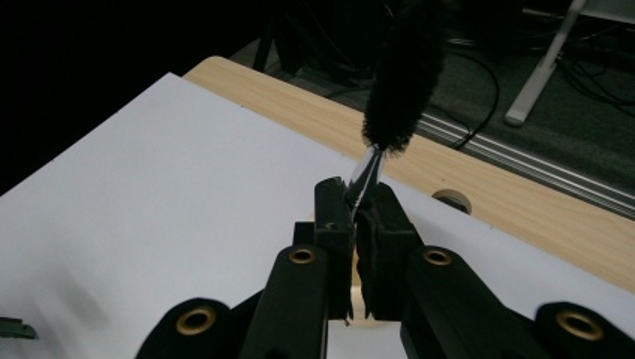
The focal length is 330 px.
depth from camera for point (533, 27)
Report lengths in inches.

around 60.8 in

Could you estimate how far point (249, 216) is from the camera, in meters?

around 0.411 m

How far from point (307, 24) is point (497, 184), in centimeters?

around 124.9 cm

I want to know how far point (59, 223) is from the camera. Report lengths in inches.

around 18.0 in

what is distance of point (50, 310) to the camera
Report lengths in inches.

around 15.1 in

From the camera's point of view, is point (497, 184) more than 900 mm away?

no

